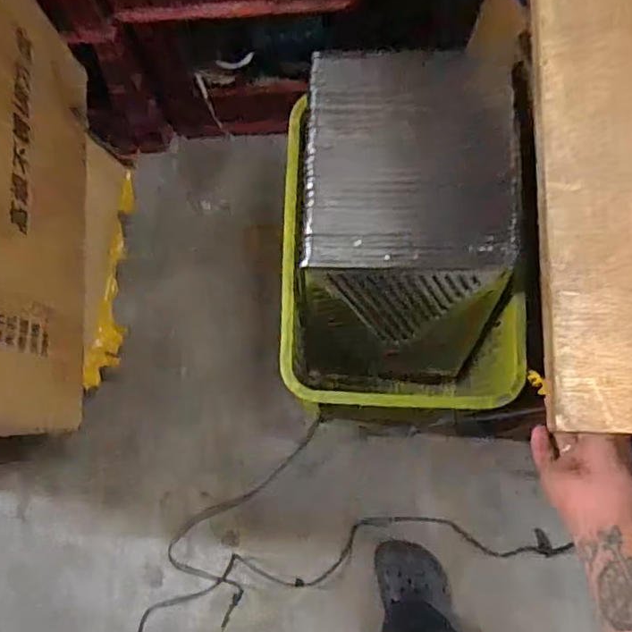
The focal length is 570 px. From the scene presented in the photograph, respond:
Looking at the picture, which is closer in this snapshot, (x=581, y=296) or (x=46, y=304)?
(x=581, y=296)

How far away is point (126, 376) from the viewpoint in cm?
125.5

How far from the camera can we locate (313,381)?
1.22 m

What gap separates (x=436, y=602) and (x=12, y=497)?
97.1cm

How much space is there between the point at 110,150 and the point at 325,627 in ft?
3.44

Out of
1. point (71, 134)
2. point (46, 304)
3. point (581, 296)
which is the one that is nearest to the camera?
point (581, 296)

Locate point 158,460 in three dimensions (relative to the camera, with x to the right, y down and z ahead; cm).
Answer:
(-35.1, 32.4, 122.8)

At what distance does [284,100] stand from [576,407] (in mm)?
1065

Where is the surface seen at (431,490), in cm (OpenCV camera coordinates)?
(24.0, 36.8, 118.7)

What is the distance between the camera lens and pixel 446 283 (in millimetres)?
879

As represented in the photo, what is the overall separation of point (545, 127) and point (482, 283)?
0.47 metres

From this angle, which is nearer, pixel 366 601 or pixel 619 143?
pixel 619 143

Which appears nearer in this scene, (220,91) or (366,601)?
(366,601)

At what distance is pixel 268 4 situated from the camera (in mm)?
1049

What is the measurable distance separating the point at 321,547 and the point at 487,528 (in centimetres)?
34.4

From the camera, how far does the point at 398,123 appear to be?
92.1 cm

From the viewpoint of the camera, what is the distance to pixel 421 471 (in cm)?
118.5

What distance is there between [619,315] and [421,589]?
0.89 metres

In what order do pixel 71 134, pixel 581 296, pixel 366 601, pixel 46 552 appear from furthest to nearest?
pixel 46 552, pixel 366 601, pixel 71 134, pixel 581 296

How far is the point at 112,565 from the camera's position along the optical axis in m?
1.20

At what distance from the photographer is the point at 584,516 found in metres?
0.48

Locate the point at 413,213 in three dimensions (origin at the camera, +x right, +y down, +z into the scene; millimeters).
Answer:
(143, -150, 883)

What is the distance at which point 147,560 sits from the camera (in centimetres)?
118.1
